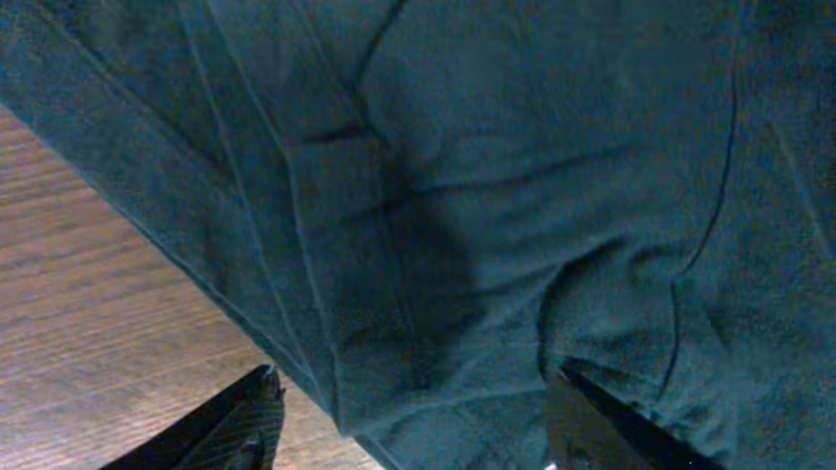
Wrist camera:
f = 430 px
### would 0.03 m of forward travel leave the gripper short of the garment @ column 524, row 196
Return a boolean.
True

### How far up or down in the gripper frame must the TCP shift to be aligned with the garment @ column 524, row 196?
0.024 m up.

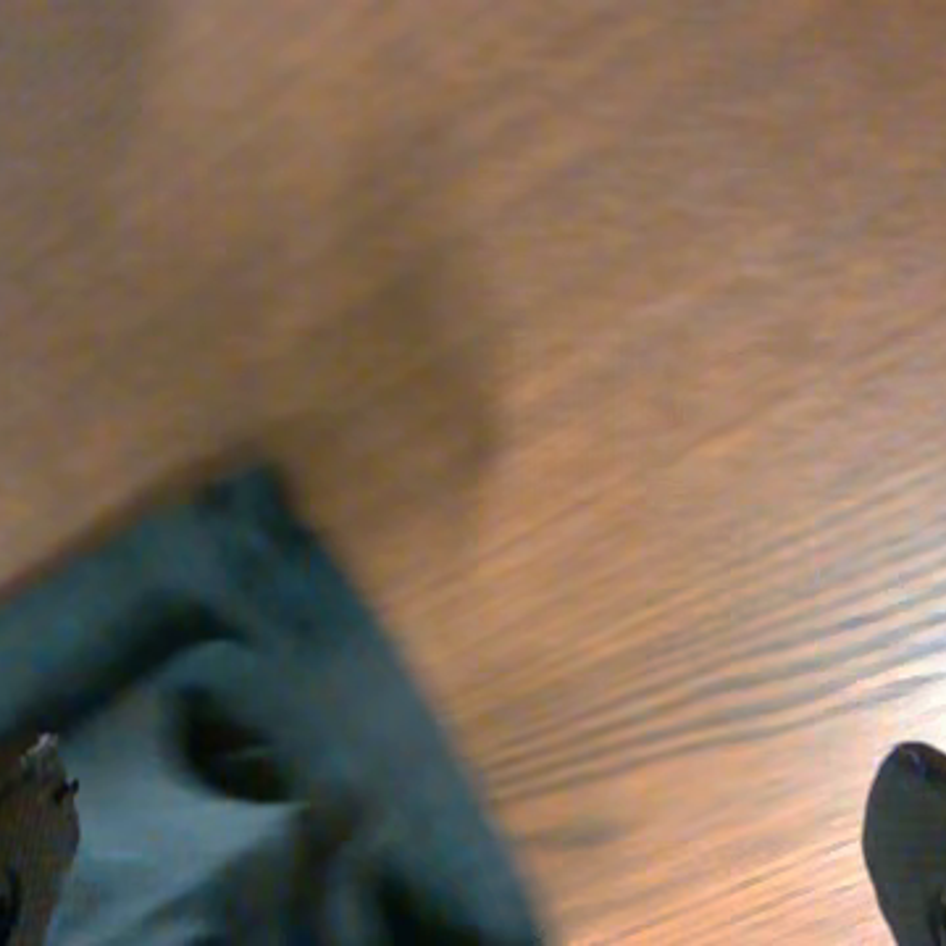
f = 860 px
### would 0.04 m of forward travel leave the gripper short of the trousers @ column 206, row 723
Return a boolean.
True

